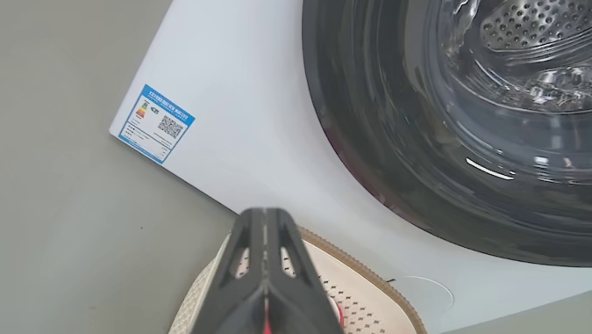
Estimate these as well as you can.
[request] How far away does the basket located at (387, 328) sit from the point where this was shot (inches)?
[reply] About 21.4 in
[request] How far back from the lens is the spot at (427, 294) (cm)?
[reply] About 64.2 cm
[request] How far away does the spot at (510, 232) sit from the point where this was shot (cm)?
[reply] About 46.5 cm
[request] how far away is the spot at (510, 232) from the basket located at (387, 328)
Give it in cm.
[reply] About 18.9 cm
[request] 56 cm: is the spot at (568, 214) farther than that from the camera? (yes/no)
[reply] No
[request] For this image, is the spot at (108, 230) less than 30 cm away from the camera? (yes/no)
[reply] No
